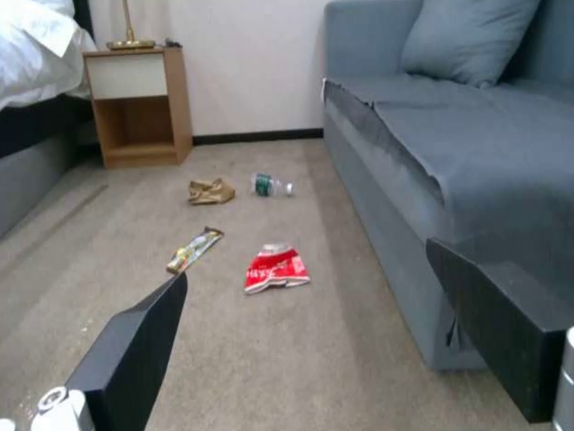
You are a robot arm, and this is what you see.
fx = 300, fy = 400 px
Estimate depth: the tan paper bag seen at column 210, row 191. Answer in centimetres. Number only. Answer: 116.2
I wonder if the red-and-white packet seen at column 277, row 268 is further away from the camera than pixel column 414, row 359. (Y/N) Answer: Y
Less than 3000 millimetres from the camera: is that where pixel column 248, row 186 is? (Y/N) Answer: Y
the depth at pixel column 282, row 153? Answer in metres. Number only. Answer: 1.640
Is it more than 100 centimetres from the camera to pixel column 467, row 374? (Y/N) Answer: N
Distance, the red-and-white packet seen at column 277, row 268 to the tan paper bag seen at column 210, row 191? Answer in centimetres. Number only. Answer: 49.9
